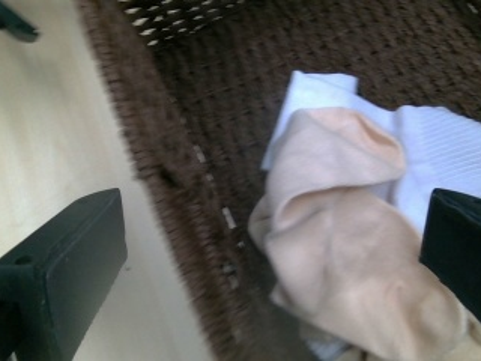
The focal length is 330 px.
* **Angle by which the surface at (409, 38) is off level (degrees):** 2
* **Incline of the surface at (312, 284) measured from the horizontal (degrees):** 18
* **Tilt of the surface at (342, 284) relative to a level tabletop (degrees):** 39
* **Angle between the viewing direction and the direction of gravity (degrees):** 17
